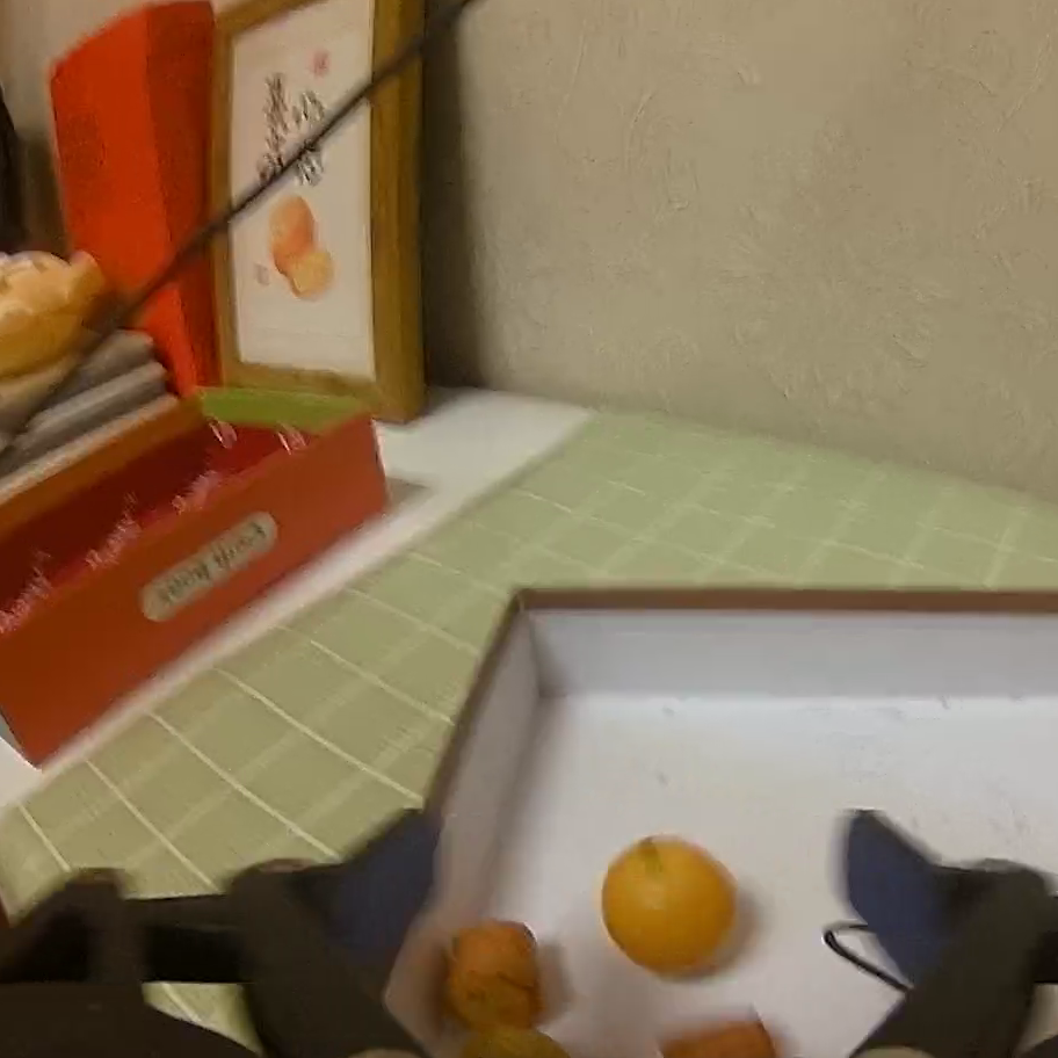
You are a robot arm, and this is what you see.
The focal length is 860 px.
Which side edge of the image, left or right, would the red box at 131,589 reach if pushed sideways along the longest route out? Format: JSON
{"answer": "right"}

To centre the plush toy at 15,317 by trimming the frame, which side should I trim, left or right? Format: JSON
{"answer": "right"}

Using a heat-style depth colormap where near is light and far is dark, would the smooth round orange at 666,898 or the plush toy at 15,317 be the darker patch? Answer the smooth round orange at 666,898 or the plush toy at 15,317. Format: JSON
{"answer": "the plush toy"}

If a line-scan sensor read this frame column by column starting from the right edge, which would it capture first, the plush toy at 15,317 or the smooth round orange at 666,898? Format: JSON
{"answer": "the smooth round orange"}

